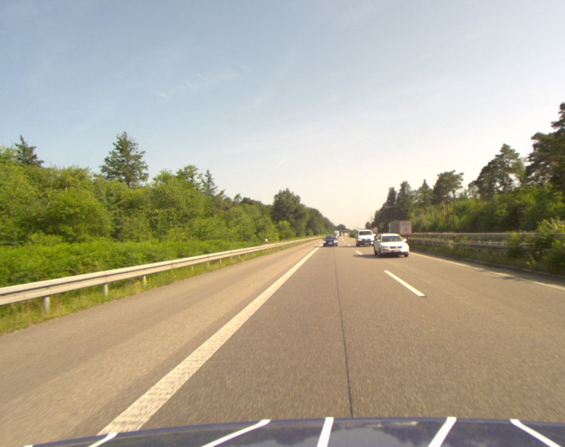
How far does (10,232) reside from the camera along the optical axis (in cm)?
3423

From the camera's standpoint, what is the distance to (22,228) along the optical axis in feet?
117

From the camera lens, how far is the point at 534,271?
1077 centimetres

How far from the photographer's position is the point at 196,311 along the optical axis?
8596 millimetres

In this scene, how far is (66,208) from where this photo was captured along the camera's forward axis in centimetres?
3032

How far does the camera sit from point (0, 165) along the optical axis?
51.6 m

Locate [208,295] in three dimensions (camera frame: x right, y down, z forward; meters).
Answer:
(-2.04, 2.12, 10.83)

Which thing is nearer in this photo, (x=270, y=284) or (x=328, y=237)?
(x=270, y=284)

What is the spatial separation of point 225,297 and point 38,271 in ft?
14.1

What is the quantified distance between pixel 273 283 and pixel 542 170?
63.0 m

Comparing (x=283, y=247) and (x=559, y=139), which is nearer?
(x=283, y=247)

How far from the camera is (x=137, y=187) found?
79558 mm

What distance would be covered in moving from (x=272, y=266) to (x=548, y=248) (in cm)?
1287

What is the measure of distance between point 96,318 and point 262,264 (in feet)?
42.6

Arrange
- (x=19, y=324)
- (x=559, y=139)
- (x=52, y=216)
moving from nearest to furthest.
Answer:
(x=19, y=324), (x=52, y=216), (x=559, y=139)

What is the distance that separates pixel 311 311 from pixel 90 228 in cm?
2861

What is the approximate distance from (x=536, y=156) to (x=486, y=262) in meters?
49.2

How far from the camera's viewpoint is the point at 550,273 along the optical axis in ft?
33.4

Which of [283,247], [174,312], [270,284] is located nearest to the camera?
[174,312]

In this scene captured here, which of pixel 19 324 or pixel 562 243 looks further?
pixel 562 243

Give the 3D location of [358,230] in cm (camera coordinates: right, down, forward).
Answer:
(988, 97, 4454)

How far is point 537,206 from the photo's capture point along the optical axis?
54007mm

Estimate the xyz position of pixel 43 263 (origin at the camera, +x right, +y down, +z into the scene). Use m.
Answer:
(-5.76, 1.03, 9.79)
